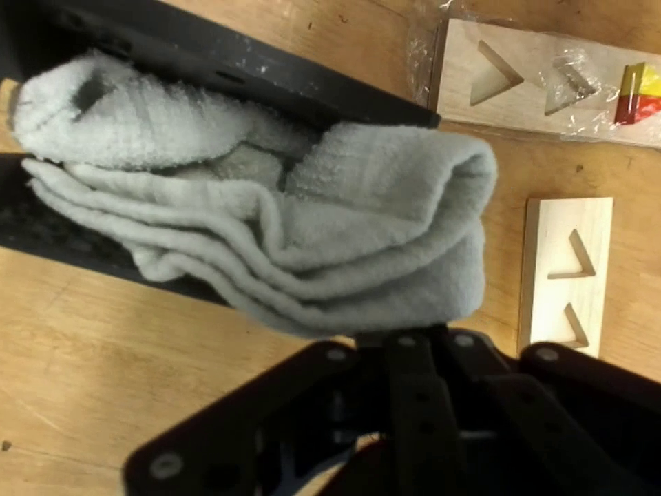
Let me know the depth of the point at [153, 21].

Roughly 5.4 inches.

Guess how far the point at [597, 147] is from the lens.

That's 13.1 inches.

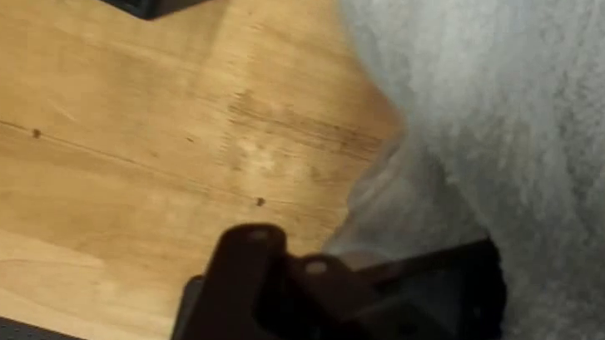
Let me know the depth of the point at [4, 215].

Roughly 18.1 inches.

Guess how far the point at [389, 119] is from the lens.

That's 15.8 inches.

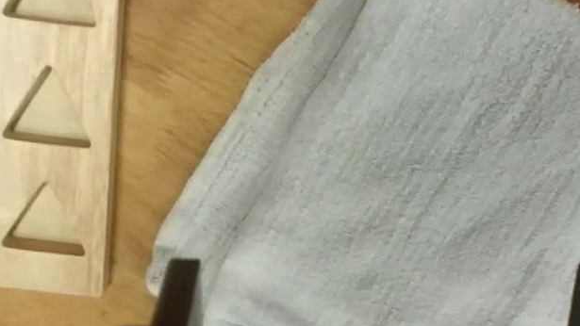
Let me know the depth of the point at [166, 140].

Roughly 11.6 inches.

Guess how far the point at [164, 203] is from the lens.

That's 11.9 inches.

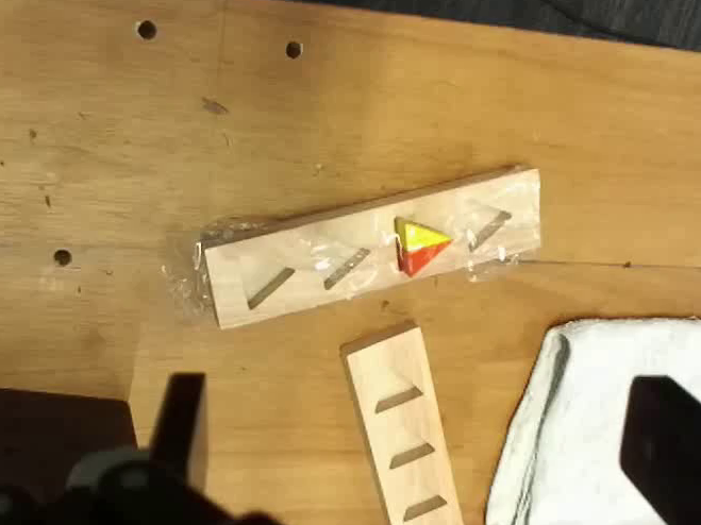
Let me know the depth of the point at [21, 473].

Roughly 14.4 inches.

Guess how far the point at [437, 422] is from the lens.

That's 21.3 inches.

